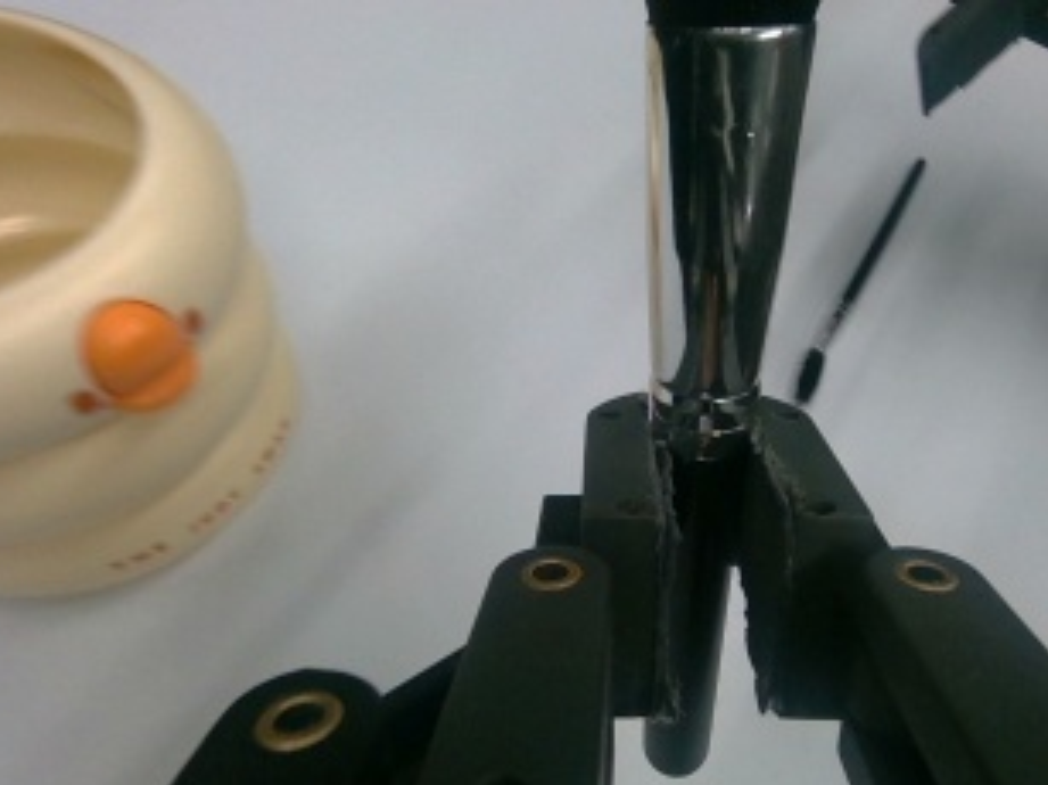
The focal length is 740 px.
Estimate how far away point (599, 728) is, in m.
0.05
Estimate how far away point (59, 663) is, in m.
0.18
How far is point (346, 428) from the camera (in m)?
0.23
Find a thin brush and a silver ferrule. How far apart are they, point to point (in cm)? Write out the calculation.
Thin brush: at (810, 370), depth ≈ 27.1 cm
Silver ferrule: at (725, 73), depth ≈ 6.8 cm
Offset in the image plane ≈ 6.0 cm
Depth offset = 27.1 - 6.8 = 20.3 cm
Distance = √(offset in the image plane² + depth offset²) = √(6.0² + 20.3²) = 21.2 cm
